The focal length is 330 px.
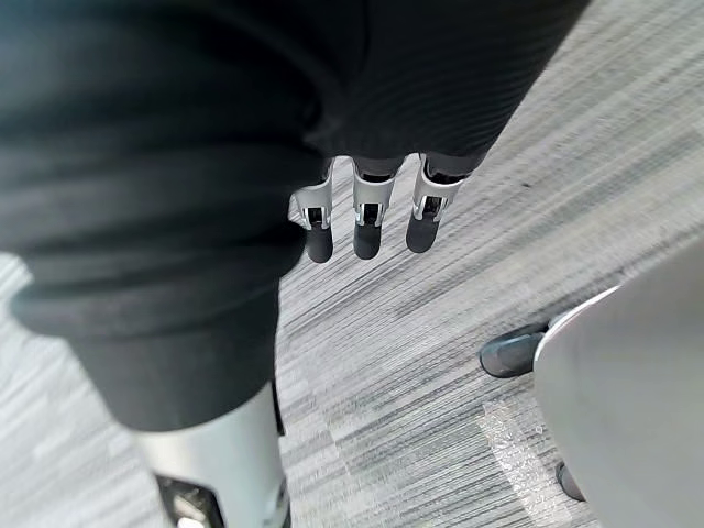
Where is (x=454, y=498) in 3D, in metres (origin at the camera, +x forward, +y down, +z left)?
(0.545, 0.362, -0.182)

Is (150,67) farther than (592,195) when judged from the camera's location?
No

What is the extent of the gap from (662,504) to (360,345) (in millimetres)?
484

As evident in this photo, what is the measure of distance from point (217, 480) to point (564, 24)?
0.357 ft

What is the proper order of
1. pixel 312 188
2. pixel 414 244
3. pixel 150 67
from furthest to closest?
pixel 414 244 → pixel 312 188 → pixel 150 67

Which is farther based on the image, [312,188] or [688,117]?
[688,117]

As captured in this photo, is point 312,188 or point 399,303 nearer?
point 312,188

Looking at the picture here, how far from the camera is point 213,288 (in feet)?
0.18

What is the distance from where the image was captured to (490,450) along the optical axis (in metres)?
0.53

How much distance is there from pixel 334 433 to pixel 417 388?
182 millimetres

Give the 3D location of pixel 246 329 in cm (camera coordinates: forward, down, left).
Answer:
(6.1, 0.9, 1.8)

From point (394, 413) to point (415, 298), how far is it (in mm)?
207

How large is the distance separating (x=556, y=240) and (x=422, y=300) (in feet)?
0.75

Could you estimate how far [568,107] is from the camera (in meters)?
0.54

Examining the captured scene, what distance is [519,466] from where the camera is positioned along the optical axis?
517 mm

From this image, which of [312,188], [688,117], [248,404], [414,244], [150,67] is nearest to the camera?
[150,67]

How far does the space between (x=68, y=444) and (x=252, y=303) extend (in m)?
1.20

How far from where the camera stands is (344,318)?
2.104 feet

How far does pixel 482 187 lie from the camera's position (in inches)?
22.45

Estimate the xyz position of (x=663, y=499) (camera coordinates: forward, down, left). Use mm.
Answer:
(157, 108, -156)

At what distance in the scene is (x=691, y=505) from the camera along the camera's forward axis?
148mm

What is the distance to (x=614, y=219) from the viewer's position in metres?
0.50

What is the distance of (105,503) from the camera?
32.37 inches
